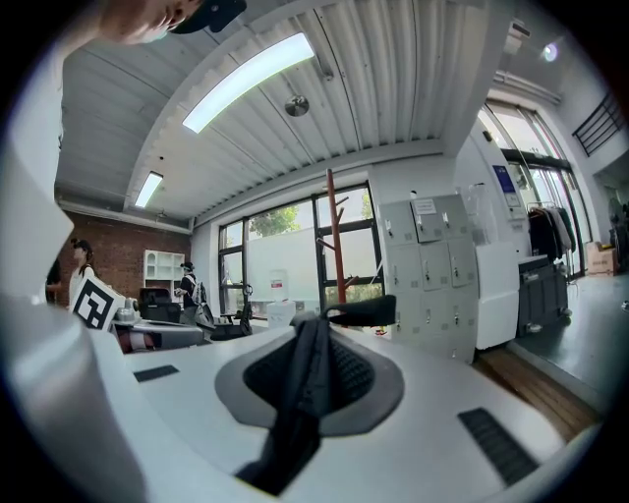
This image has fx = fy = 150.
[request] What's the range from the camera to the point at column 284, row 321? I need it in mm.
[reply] I'd estimate 1772 millimetres.
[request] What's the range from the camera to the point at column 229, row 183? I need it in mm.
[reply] I'd estimate 2308 millimetres.
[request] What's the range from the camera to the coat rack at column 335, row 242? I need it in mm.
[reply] I'd estimate 641 millimetres.
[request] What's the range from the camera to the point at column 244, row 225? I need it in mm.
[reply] I'd estimate 3039 millimetres.
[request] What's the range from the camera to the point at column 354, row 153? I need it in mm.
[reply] I'd estimate 1918 millimetres.
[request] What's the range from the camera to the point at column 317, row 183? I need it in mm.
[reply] I'd estimate 2193 millimetres.
